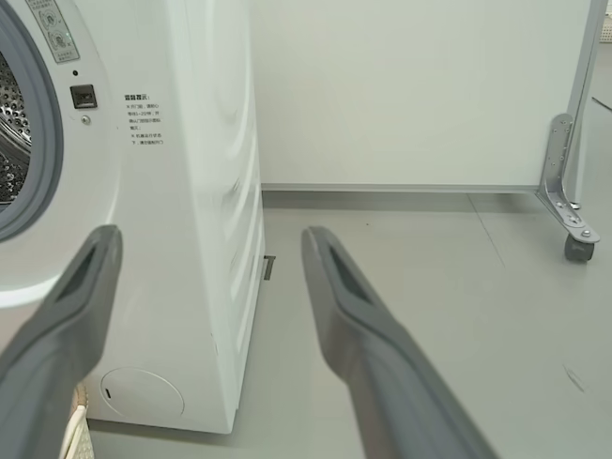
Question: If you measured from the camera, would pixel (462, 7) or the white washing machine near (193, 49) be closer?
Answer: the white washing machine near (193, 49)

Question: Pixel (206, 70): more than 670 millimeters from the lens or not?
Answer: no

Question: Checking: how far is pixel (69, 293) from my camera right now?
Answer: 82 millimeters

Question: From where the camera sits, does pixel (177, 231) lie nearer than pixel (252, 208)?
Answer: yes

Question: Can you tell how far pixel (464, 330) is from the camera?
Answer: 828 millimeters

